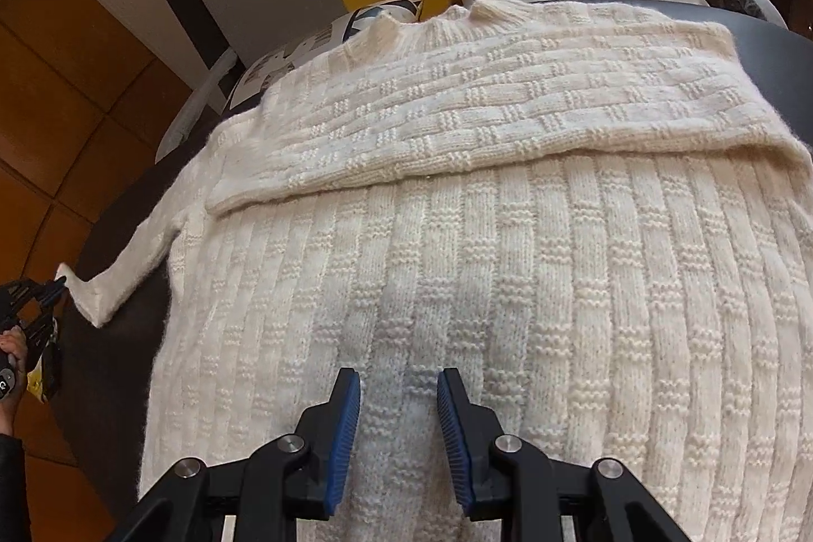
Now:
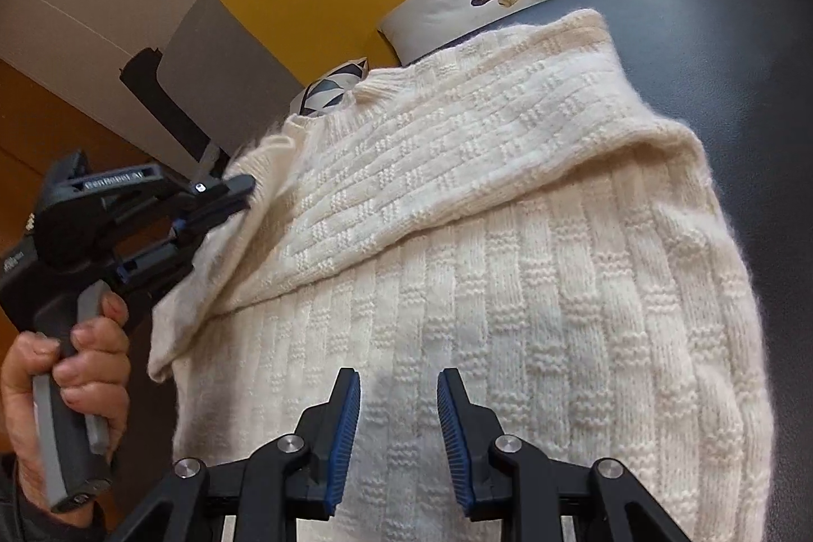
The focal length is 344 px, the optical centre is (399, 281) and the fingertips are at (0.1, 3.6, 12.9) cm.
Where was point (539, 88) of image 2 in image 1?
[695, 70]
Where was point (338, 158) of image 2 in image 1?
[463, 58]
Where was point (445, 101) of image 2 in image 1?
[594, 44]
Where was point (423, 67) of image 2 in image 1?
[554, 8]
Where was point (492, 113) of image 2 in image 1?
[649, 71]
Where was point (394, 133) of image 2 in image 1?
[540, 53]
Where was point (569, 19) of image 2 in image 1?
[711, 26]
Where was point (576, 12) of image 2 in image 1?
[713, 23]
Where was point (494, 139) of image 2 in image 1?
[658, 94]
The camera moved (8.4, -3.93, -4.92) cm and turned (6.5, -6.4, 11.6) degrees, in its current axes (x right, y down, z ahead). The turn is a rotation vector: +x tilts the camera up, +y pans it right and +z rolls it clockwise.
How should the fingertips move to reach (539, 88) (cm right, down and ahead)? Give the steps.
Same point in image 1: (695, 70)
Lens distortion: too large to triangulate
Depth by eye: about 16.4 cm
Right of the camera: about 8.1 cm
Down from the camera: about -11.1 cm
From the fingertips = (right, down, depth) - fingertips = (8.1, -11.1, 16.4) - (0.1, 3.6, 12.9) = (8.0, -14.7, 3.5) cm
If I closed now, would that point be between the fingertips? no
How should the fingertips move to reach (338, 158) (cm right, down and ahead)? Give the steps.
Same point in image 1: (463, 58)
Lens distortion: significant, but it mostly cancels in the depth
With the camera's turn undone = (463, 58) rotated by (-6.5, 6.4, -11.6) degrees = (457, 95)
Disparity in x = 457 - 338 = 119 px
Pixels from centre = 457 - 399 = 58 px
Depth = (focal length * move right - pixels from centre * move ahead) / disparity = (344 * 8.4 - 58 * (-4.92)) / 119 = (2889.6 - (-285.36)) / 119 = 3174.96 / 119 = 26.7 cm
Right of the camera: about -5.0 cm
Down from the camera: about -10.1 cm
From the fingertips = (right, down, depth) - fingertips = (-5.0, -10.1, 26.7) - (0.1, 3.6, 12.9) = (-5.1, -13.7, 13.8) cm
If I closed now, would that point be between the fingertips? no
